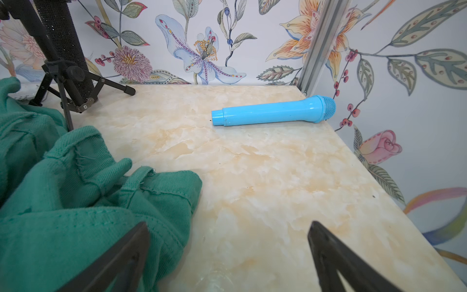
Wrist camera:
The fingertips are 85 mm off the table.
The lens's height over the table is 186 mm.
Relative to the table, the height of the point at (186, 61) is 38 mm.
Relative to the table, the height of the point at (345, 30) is 124 mm.
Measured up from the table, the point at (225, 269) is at 0 mm.
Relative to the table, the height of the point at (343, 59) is 77 mm.
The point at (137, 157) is 0 mm above the table.
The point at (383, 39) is 130 mm above the table.
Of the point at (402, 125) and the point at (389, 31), the point at (402, 125) is lower.
